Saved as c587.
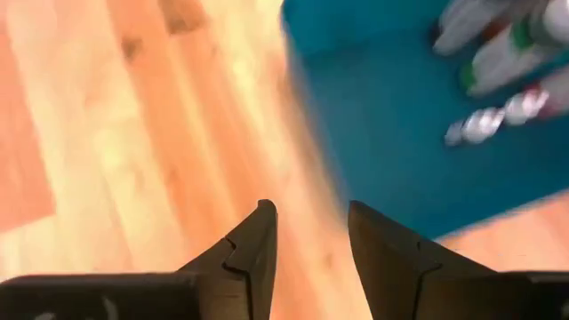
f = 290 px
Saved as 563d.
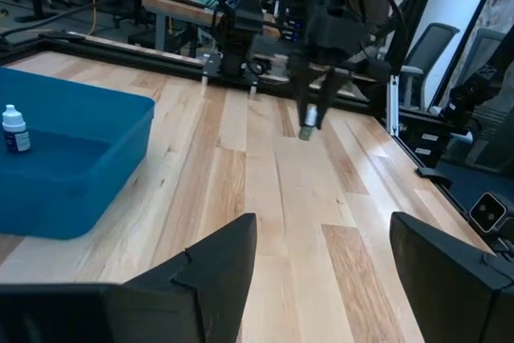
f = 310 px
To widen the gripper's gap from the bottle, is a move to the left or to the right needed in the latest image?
right
